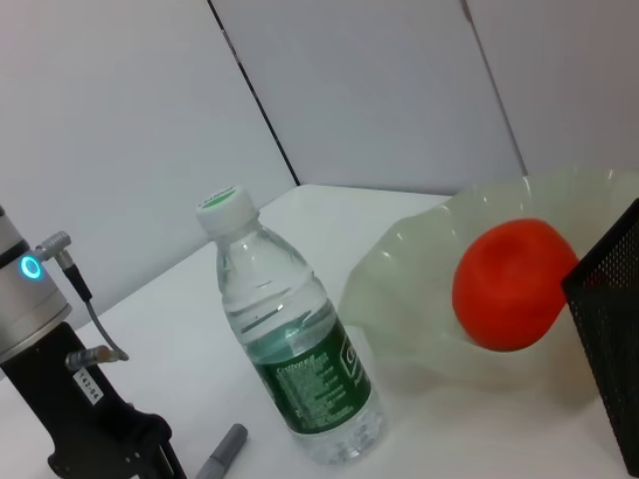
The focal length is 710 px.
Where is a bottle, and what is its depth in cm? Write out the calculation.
Pixel: (286, 327)
Opposite edges: (212, 195), (360, 452)
Apparent size = √((360 − 212)² + (452 − 195)²) = 297 px
Real size ≈ 18.0 cm
Distance from the camera = focal length × real size / apparent size = 710 × 18.0 / 297 = 43.0 cm
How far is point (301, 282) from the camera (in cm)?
40.3
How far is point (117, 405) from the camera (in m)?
0.406
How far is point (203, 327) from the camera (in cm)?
70.1
